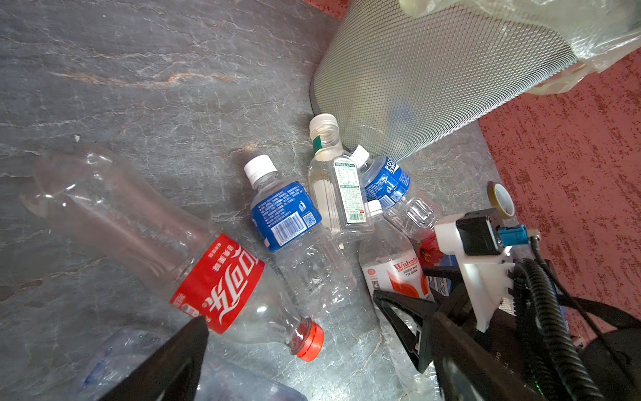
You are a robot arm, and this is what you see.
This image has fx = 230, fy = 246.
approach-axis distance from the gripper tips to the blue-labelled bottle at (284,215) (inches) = 5
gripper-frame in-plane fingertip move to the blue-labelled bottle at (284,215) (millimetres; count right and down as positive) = -30, 21
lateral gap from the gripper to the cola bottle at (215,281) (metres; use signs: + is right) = -0.07
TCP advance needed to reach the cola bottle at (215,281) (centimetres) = 6
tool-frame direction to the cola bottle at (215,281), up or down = down
